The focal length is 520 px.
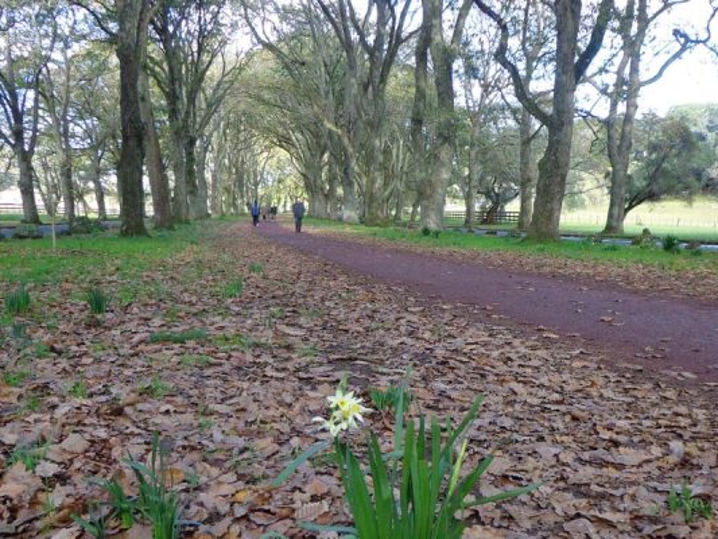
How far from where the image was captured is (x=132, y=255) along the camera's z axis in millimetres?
12169

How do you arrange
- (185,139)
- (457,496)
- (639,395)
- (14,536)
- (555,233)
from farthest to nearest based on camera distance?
(185,139) → (555,233) → (639,395) → (14,536) → (457,496)

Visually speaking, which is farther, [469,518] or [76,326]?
[76,326]

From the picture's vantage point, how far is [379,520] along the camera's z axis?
1.47 meters

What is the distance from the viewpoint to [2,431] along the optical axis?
2.93m

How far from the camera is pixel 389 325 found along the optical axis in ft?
20.1

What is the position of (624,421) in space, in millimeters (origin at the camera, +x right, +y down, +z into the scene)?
(1810, 1035, 3572)

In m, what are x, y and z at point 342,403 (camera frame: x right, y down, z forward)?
(-0.05, 0.40, 1.56)

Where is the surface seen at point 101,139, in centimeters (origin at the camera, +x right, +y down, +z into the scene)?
(-1975, -997, 3933)

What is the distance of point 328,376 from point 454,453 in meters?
1.39

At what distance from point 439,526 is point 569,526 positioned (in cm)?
122

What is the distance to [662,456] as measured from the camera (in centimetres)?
307

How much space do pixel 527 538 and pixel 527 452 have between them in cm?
86

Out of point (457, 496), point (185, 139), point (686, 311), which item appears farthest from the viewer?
point (185, 139)

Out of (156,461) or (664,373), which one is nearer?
(156,461)

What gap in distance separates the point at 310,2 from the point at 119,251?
19443 millimetres

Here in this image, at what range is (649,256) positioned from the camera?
13717mm

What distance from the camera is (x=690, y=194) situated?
115 feet

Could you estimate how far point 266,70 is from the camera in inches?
1433

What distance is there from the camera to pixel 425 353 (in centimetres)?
502

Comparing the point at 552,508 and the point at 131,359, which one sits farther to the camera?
the point at 131,359

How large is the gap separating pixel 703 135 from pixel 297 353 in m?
41.3

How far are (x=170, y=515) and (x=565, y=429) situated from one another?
2.58 metres
